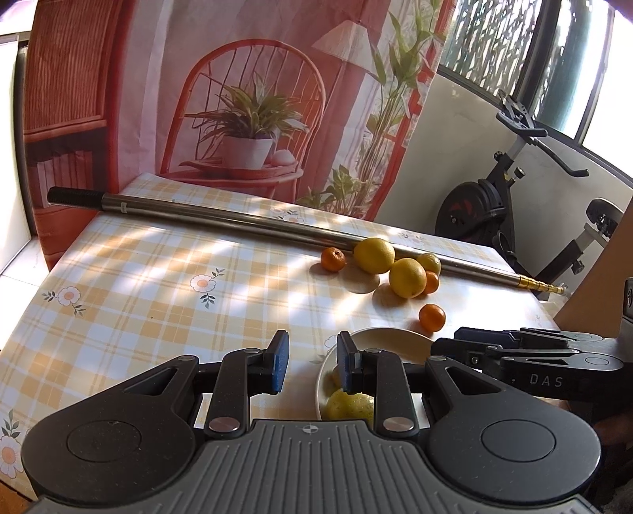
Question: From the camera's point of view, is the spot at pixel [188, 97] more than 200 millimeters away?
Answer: yes

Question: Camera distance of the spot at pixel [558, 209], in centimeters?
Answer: About 104 centimeters.

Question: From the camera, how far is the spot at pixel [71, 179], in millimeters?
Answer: 422 millimeters, roughly.

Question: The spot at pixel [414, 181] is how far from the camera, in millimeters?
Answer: Roughly 1528 millimeters.

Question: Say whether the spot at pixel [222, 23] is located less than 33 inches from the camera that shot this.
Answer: yes

